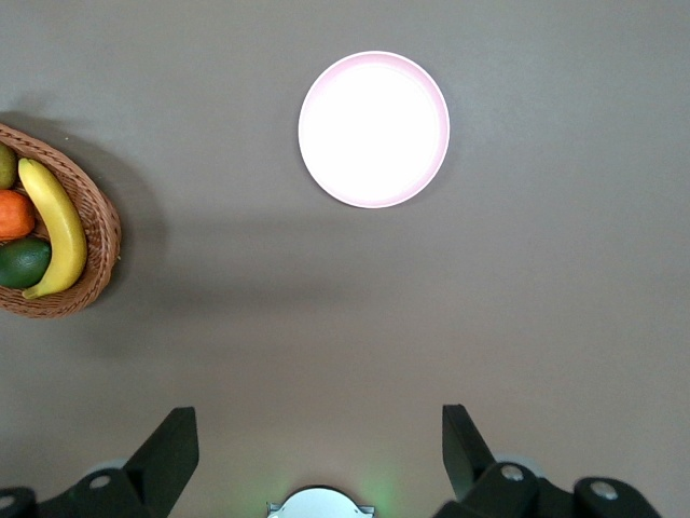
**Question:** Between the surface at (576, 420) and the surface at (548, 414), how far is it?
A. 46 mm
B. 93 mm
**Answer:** A

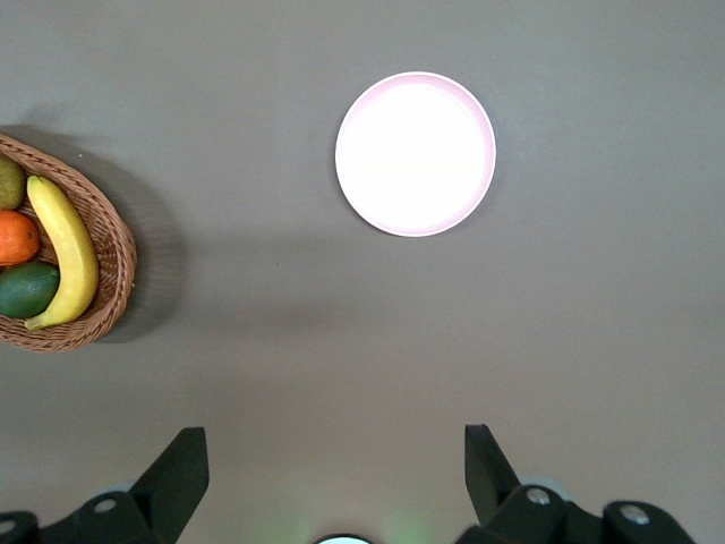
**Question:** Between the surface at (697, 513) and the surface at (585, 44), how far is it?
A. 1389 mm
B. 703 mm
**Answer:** B

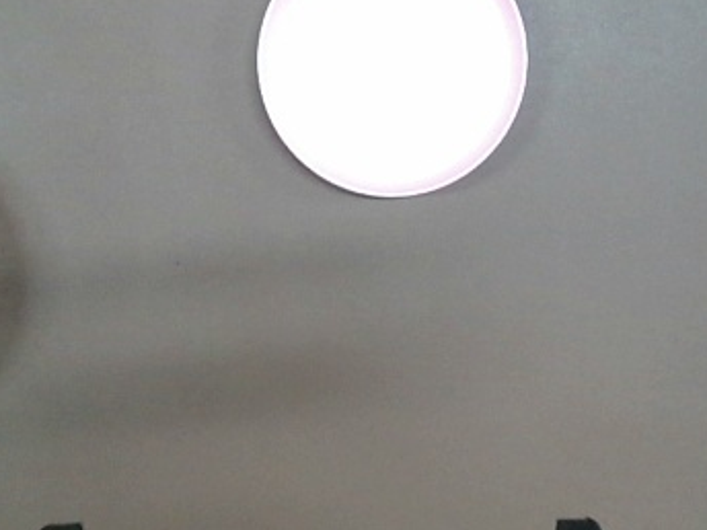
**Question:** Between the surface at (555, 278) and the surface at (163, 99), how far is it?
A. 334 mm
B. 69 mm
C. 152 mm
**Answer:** A

